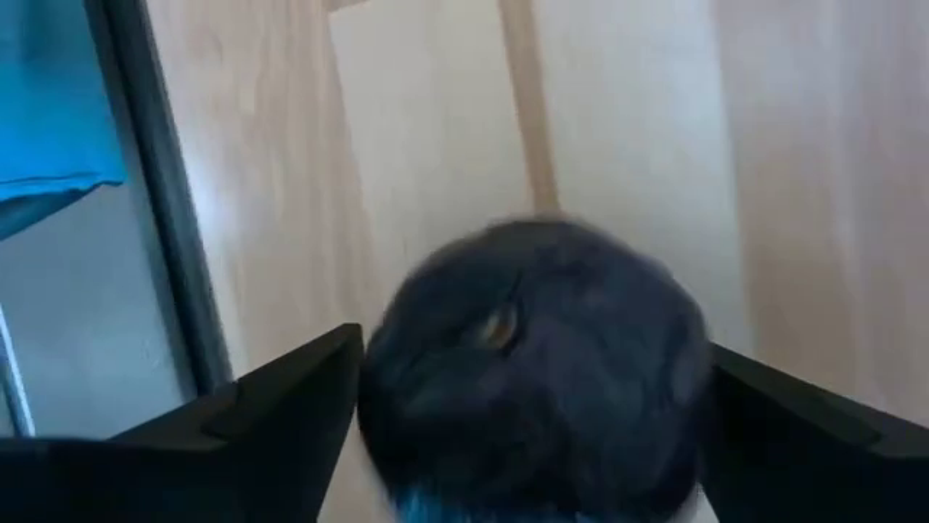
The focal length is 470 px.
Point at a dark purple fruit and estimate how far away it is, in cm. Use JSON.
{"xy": [530, 362], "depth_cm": 7.1}
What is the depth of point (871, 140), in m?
0.09
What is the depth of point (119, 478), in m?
0.04
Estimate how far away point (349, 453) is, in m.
0.13
